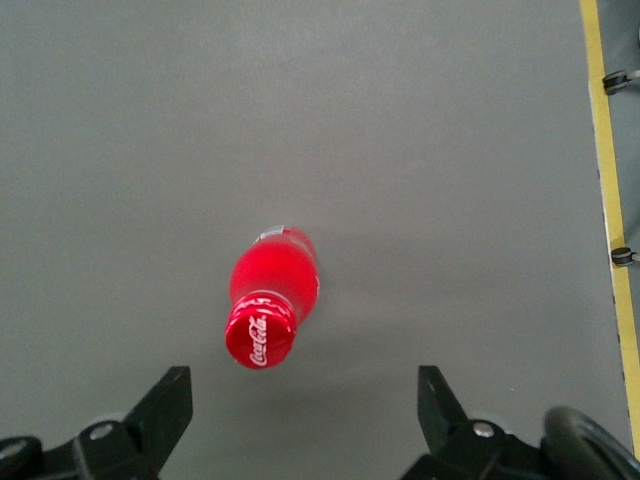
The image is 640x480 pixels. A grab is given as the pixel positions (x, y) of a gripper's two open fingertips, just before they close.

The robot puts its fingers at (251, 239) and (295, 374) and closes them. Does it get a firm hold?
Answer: Yes

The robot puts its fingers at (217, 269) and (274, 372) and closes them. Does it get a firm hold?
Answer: Yes

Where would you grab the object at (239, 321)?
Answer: [[213, 287], [322, 304]]

